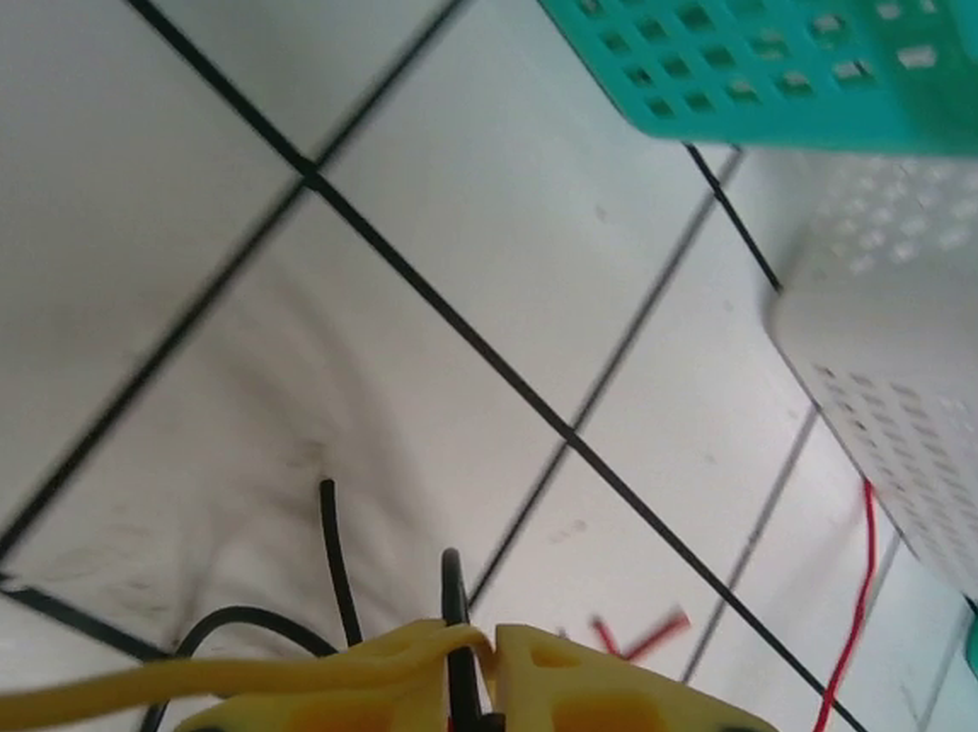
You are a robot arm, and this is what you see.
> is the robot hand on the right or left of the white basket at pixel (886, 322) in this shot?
left
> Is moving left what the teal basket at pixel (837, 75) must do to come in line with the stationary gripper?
yes
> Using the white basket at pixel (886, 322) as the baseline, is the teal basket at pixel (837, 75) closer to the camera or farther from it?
closer
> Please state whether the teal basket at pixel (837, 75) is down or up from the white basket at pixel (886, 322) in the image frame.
up
